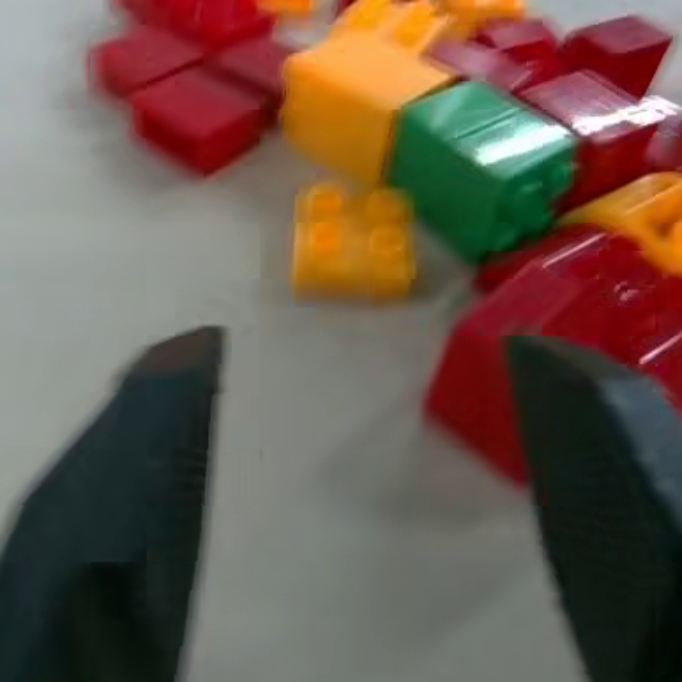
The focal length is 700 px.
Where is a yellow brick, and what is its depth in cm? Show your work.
Location: (348, 85)
Endpoints: (318, 162), (384, 41)
Span in pixels = sqrt((384 - 318)^2 + (162 - 41)^2) = 138 px
Physical span: about 4.0 cm
Depth = focal length * physical span / span in pixels = 700 * 4.0 / 138 = 20.3 cm
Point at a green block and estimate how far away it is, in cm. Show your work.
Location: (483, 165)
Endpoints: (396, 128), (553, 213)
Span in pixels = sqrt((553 - 396)^2 + (213 - 128)^2) = 179 px
Physical span: about 4.8 cm
Depth = focal length * physical span / span in pixels = 700 * 4.8 / 179 = 18.8 cm
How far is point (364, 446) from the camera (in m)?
0.147
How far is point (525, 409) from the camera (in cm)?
10.0
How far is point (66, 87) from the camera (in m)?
0.232
